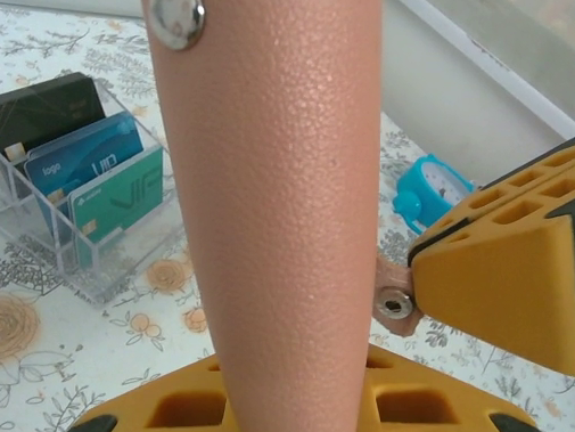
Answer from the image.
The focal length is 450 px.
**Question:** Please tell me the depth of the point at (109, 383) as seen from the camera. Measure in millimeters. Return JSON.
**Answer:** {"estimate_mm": 259}

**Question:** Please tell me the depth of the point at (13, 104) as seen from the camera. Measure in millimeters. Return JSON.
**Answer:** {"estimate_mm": 263}

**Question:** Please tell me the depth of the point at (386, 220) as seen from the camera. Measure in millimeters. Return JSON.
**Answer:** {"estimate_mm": 518}

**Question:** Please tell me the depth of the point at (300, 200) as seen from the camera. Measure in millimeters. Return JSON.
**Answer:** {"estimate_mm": 46}

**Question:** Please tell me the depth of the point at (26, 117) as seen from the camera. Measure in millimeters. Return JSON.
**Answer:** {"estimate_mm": 271}

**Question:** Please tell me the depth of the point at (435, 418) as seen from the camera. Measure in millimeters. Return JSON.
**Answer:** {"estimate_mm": 70}

